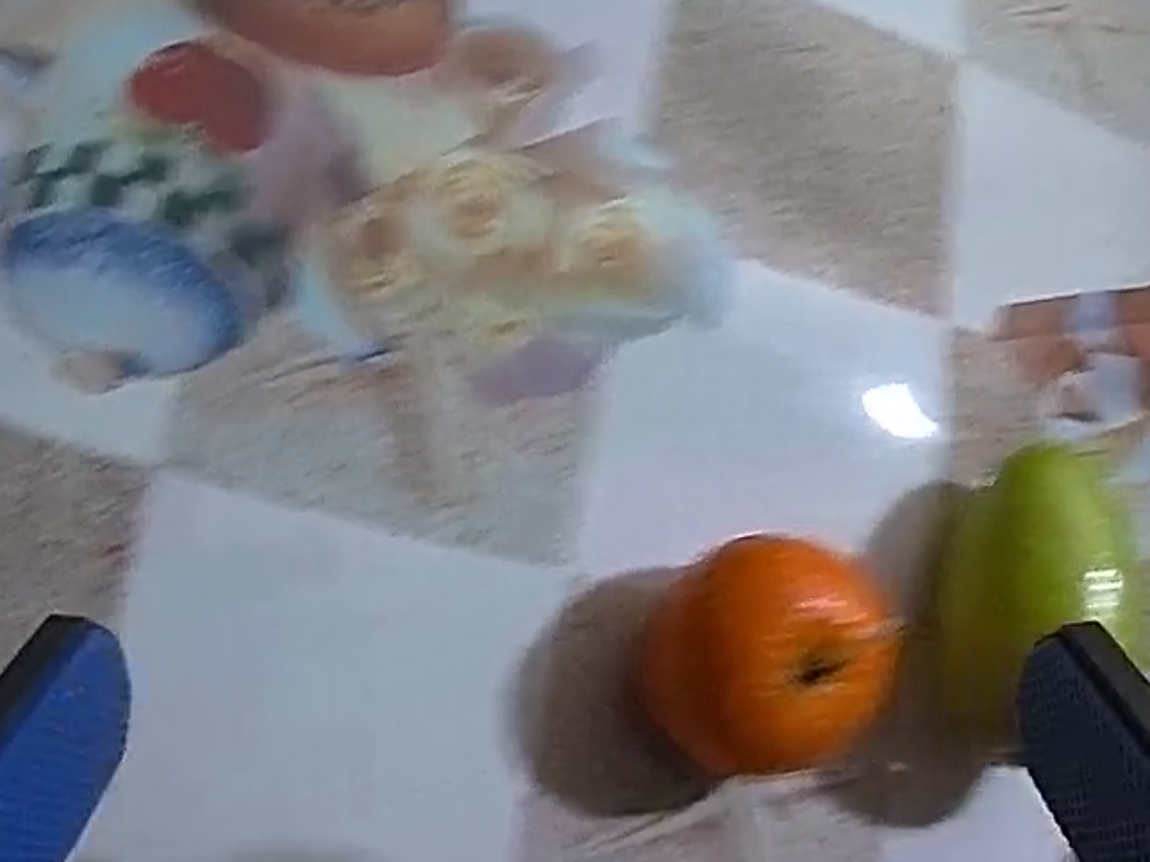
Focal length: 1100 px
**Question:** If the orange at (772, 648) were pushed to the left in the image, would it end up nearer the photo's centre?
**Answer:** yes

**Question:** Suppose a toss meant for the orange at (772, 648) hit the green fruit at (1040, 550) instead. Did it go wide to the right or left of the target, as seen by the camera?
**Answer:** right

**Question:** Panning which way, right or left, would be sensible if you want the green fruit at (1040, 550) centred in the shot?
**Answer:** right

